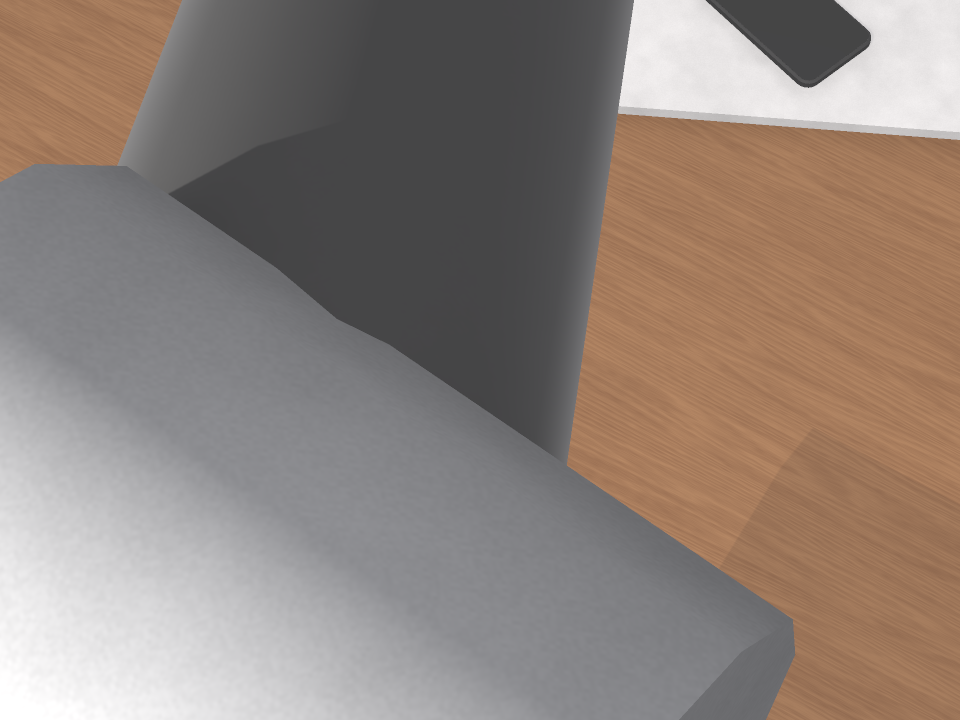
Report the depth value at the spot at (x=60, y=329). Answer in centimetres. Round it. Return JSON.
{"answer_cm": 24}
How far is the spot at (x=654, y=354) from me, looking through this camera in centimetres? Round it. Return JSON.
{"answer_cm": 164}
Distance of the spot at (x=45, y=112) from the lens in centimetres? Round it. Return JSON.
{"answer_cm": 173}
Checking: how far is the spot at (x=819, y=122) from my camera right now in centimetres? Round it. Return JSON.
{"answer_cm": 172}
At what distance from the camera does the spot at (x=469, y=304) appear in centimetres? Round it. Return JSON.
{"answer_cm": 27}
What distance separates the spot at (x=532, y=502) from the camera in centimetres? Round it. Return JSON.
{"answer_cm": 24}
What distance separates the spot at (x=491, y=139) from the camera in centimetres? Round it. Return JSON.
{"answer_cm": 30}
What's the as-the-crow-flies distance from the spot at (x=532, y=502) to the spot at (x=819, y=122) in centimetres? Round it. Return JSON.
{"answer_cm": 151}
